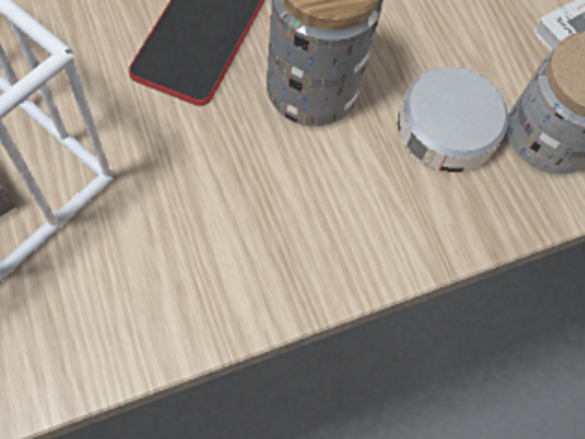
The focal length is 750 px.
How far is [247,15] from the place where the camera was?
647 millimetres

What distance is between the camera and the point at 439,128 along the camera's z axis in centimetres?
58.5

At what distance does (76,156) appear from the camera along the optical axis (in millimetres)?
585

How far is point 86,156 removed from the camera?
0.581 metres

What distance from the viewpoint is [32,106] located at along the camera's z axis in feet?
1.951

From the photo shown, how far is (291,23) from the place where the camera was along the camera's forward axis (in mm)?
503

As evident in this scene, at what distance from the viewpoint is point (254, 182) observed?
596 millimetres

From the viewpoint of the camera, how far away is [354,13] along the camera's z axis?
487 mm

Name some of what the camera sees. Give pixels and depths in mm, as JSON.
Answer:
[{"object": "jar", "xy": [321, 28], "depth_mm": 496}]
